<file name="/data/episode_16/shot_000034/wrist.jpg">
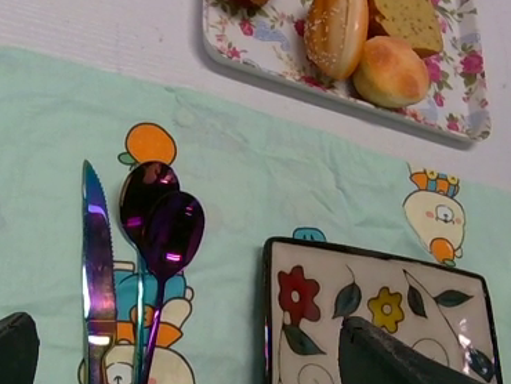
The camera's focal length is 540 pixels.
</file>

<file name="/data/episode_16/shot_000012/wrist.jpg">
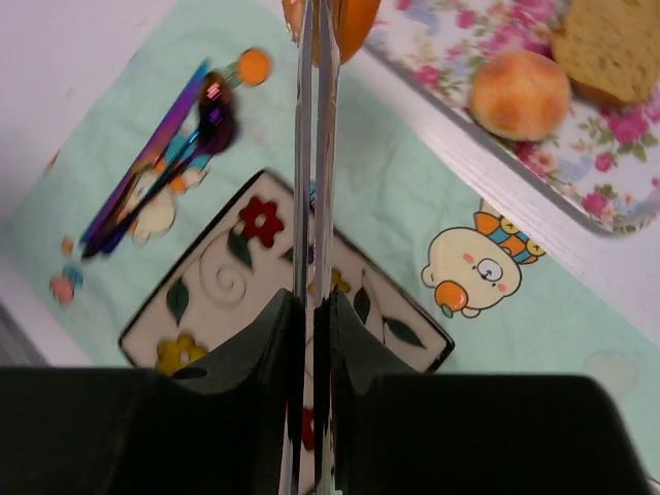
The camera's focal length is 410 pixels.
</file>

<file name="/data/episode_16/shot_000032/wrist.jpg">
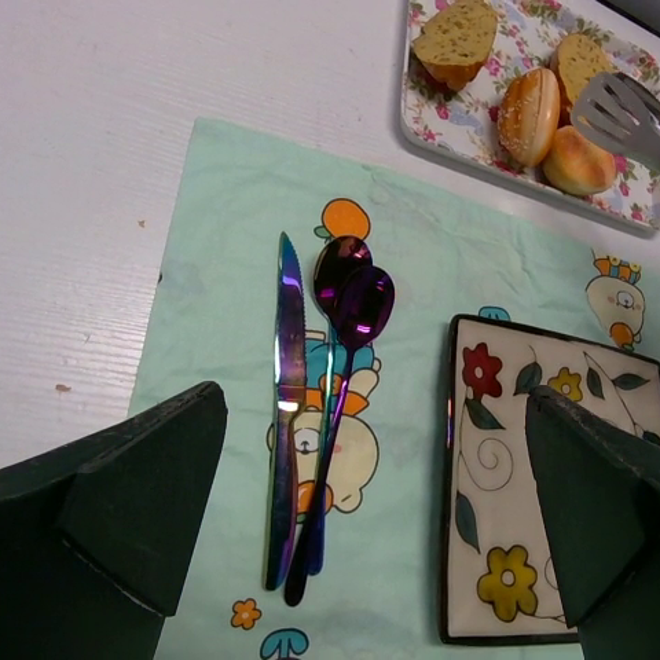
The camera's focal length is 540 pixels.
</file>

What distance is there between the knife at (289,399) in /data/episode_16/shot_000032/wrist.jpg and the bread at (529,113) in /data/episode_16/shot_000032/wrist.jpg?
288 millimeters
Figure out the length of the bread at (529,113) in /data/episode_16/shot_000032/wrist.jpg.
75 millimeters
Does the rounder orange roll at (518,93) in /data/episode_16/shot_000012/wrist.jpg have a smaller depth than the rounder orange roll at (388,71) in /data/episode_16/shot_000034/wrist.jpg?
Yes
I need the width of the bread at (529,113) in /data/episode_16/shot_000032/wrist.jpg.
49 millimeters
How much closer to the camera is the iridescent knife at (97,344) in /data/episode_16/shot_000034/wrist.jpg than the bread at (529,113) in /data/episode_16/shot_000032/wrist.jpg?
101 millimeters
